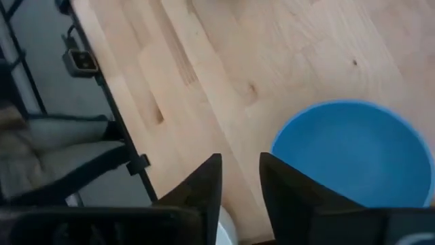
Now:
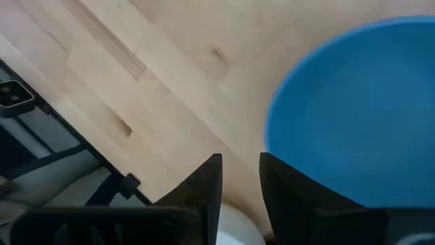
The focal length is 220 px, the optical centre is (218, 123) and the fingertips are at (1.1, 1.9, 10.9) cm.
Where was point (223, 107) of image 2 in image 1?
[242, 126]
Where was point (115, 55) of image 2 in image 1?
[177, 62]
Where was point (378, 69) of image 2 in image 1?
[354, 130]
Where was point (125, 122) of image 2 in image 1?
[161, 111]
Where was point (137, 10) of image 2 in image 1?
[207, 40]
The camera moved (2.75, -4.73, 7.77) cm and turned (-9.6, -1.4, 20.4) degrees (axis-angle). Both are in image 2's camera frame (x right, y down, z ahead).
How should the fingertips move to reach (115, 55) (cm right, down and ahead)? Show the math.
Same point in image 1: (177, 62)
Lens distortion: small
Corrected for the turn = (177, 62) rotated by (9.6, 1.4, -20.4) degrees = (154, 40)
Parallax in x = 154 − 115 = 39 px
Pixels from centre = 154 − 218 = -64 px
Depth = (focal length × move right − pixels from centre × move ahead) ÷ parallax = (220 × 2.75 − (-64) × 7.77) ÷ 39 = (605 − (-497.28)) ÷ 39 = 1102.28 ÷ 39 = 28.3 cm
Right of the camera = (x − centre x) × depth ÷ focal length = (115 − 218) × 28.3 ÷ 220 = -13.2 cm
Down from the camera = (y − centre y) × depth ÷ focal length = (55 − 123) × 28.3 ÷ 220 = -8.7 cm
Offset = (right, down, depth) − fingertips = (-13.2, -8.7, 28.3) − (1.1, 1.9, 10.9) = (-14.3, -10.6, 17.4) cm
If I closed now, would that point be between the fingertips? no
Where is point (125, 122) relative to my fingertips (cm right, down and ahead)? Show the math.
Same point in image 1: (161, 111)
Lens distortion: small
Corrected for the turn = (161, 111) rotated by (9.6, 1.4, -20.4) degrees = (159, 94)
Parallax in x = 159 − 125 = 34 px
Pixels from centre = 159 − 218 = -59 px
Depth = (focal length × move right − pixels from centre × move ahead) ÷ parallax = (220 × 2.75 − (-59) × 7.77) ÷ 34 = (605 − (-458.43)) ÷ 34 = 1063.43 ÷ 34 = 31.3 cm
Right of the camera = (x − centre x) × depth ÷ focal length = (125 − 218) × 31.3 ÷ 220 = -13.2 cm
Down from the camera = (y − centre y) × depth ÷ focal length = (122 − 123) × 31.3 ÷ 220 = -0.1 cm
Offset = (right, down, depth) − fingertips = (-13.2, -0.1, 31.3) − (1.1, 1.9, 10.9) = (-14.3, -2.0, 20.4) cm
If I closed now, would that point be between the fingertips? no
